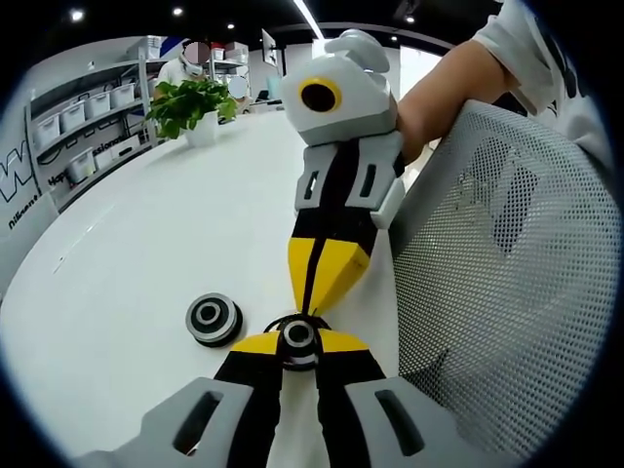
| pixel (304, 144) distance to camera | 53 cm. |
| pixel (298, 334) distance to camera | 13 cm. |
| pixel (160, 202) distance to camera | 32 cm. |
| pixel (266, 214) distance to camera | 26 cm. |
